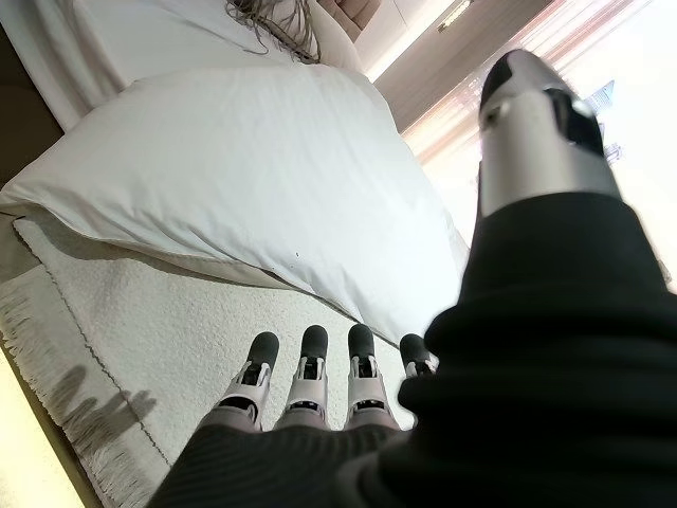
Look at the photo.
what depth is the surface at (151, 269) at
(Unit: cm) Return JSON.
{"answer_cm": 41.8}
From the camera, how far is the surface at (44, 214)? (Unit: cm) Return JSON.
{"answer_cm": 39.2}
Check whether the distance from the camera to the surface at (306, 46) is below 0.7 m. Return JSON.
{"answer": false}
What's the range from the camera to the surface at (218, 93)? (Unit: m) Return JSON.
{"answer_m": 0.517}
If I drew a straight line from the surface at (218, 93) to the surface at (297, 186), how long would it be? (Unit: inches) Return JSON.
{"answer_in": 7.7}
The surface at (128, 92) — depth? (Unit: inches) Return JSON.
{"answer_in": 17.8}
